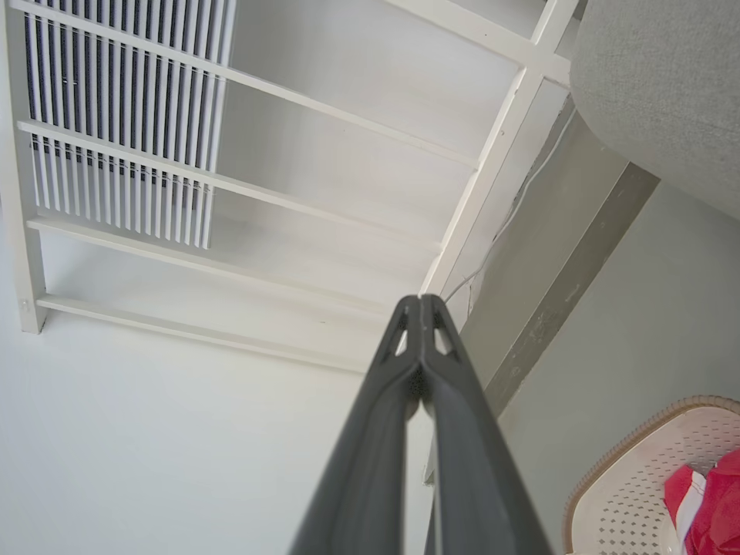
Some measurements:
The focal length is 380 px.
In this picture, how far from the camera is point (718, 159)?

around 0.19m

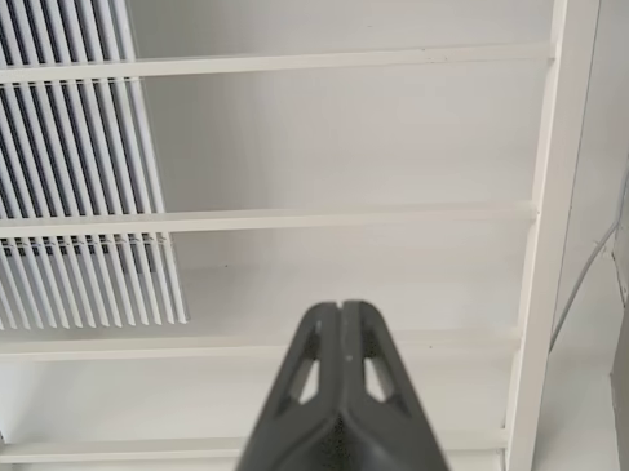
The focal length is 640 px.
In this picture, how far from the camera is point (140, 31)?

around 0.95m

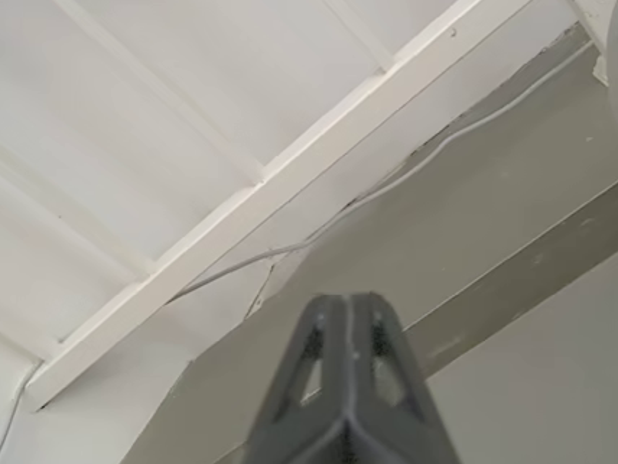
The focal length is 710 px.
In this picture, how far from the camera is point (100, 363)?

around 1.02m

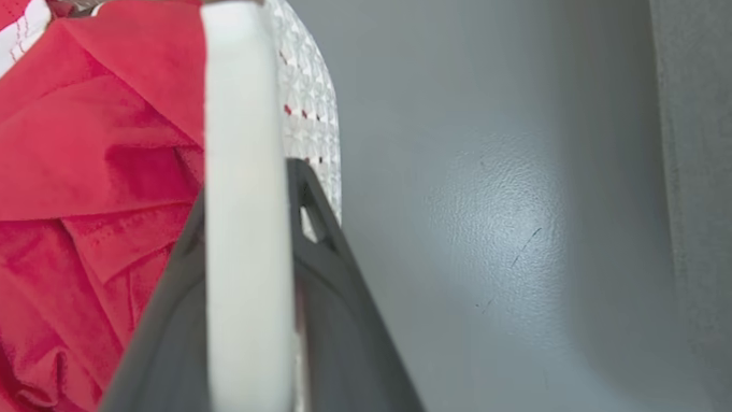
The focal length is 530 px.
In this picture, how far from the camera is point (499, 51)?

around 0.38m

